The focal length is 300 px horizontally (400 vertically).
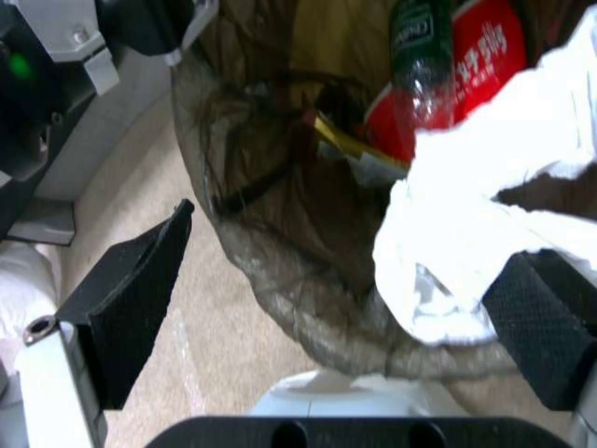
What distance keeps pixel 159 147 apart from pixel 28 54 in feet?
3.214

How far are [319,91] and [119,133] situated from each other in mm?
1044

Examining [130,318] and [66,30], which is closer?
[130,318]

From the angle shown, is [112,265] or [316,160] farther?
[316,160]

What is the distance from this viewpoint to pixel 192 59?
0.656 ft

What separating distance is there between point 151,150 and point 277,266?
101.6 cm

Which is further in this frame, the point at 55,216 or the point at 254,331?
the point at 55,216

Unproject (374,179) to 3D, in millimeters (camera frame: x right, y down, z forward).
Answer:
(87, -41, 354)

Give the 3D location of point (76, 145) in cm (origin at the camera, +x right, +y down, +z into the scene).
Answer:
(-81.2, -22.3, 109.9)

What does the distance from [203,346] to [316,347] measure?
29.02 inches

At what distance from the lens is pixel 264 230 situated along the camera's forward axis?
225 mm

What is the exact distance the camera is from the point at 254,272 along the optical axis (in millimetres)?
208

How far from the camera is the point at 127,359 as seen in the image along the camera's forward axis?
8.3cm

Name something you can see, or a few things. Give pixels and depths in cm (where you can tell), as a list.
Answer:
- green bottle (417, 55): 33.2 cm
- white tissue wad (479, 205)

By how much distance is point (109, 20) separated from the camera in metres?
0.153

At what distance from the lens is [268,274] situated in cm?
21.1

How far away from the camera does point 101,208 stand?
118.7 cm

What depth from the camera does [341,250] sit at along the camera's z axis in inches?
11.02
